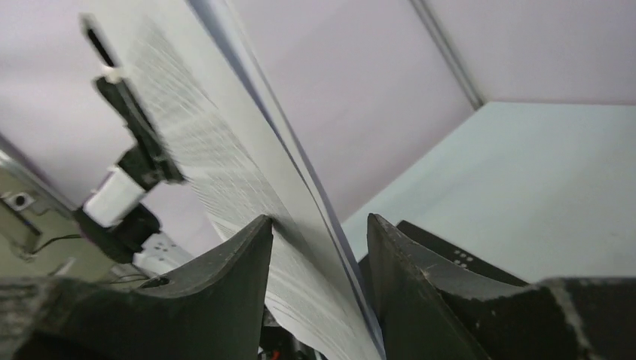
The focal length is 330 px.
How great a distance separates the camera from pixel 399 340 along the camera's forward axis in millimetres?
87

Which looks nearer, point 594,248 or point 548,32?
point 594,248

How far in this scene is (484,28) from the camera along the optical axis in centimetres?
72.4

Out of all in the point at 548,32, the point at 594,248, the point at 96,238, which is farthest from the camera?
the point at 548,32

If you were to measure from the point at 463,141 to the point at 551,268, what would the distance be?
0.458 metres

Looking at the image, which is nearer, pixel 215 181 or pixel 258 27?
pixel 215 181

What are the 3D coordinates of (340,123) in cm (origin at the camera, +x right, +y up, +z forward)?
(6.3, 15.6, 89.3)

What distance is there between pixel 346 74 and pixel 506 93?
0.411 metres

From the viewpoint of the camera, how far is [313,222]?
0.118m

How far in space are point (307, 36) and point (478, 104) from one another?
525mm

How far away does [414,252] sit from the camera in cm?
9.4

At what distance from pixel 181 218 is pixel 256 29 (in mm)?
533

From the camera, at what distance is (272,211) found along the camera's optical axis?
14.0cm

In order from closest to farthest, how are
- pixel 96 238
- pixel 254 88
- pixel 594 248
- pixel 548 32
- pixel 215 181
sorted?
pixel 254 88 < pixel 215 181 < pixel 594 248 < pixel 96 238 < pixel 548 32

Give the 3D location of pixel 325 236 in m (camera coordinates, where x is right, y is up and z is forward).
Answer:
(0.003, -0.021, 0.117)

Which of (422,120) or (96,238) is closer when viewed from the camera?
(96,238)

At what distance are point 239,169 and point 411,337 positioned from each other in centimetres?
9.8

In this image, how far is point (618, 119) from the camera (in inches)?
21.47

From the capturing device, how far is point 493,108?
33.43 inches

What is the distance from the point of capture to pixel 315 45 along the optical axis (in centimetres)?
82.7

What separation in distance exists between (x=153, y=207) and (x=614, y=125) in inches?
39.82

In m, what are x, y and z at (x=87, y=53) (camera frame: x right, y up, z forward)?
(-0.529, 0.289, 0.740)

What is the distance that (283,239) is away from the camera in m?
0.148
